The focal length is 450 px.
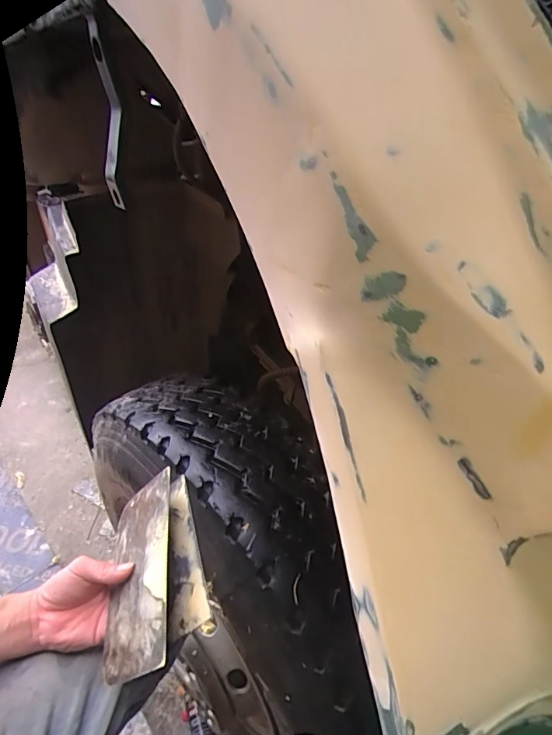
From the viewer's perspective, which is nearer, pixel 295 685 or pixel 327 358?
pixel 327 358

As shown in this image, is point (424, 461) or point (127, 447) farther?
point (127, 447)

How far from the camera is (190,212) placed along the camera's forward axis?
105.1 centimetres

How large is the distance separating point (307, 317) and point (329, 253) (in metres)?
0.039

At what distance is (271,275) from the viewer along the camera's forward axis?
268mm

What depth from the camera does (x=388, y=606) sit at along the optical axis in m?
0.280

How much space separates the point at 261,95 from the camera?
0.732 ft

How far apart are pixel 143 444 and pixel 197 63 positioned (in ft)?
2.195

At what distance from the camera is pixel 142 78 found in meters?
1.023

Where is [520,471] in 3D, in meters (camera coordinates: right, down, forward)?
(0.137, 0.058, 0.254)

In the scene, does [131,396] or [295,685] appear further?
[131,396]

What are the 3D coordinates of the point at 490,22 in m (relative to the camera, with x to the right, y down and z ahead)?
(0.091, -0.147, 0.195)

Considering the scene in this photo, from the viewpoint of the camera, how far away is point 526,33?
0.612ft

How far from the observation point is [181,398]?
86.7 cm

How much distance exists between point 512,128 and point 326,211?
0.088 meters

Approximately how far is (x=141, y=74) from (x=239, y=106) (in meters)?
0.977

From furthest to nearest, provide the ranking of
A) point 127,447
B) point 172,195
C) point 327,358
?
1. point 172,195
2. point 127,447
3. point 327,358

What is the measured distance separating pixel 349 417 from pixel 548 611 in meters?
0.227

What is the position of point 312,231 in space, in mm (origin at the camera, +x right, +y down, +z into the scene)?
(18, -70, 231)

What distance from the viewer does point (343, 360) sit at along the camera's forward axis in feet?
0.814

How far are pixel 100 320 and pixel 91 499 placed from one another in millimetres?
954

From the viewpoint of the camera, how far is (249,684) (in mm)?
861

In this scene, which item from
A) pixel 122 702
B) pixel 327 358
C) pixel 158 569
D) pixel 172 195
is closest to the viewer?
pixel 327 358
